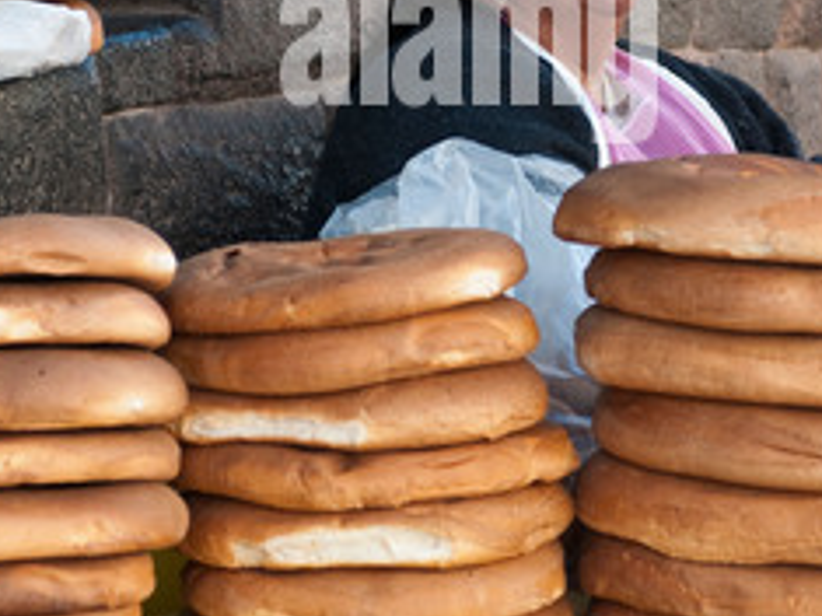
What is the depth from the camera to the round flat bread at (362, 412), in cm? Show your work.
Edge pixels: (180, 433), (547, 398)
Physical size across the view ≈ 36.4 cm
Size in the image = √((547 - 180)² + (433 - 398)²) = 369 px
Focal length ≈ 2250 px
Depth = focal length × physical size / size in the image = 2250 × 36.4 / 369 = 222.0 cm
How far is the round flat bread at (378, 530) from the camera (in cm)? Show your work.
Edge pixels: (186, 540), (568, 525)
Physical size across the view ≈ 37.4 cm
Size in the image = √((568 - 186)² + (540 - 525)²) = 382 px
Depth = focal length × physical size / size in the image = 2250 × 37.4 / 382 = 220.3 cm
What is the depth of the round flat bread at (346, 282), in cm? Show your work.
Edge pixels: (167, 295), (525, 266)
Physical size across the view ≈ 35.9 cm
Size in the image = √((525 - 167)² + (295 - 266)²) = 359 px
Depth = focal length × physical size / size in the image = 2250 × 35.9 / 359 = 225.0 cm
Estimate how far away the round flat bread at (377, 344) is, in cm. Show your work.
Edge pixels: (181, 374), (538, 332)
Physical size across the view ≈ 35.3 cm
Size in the image = √((538 - 181)² + (374 - 332)²) = 359 px
Depth = focal length × physical size / size in the image = 2250 × 35.3 / 359 = 221.2 cm
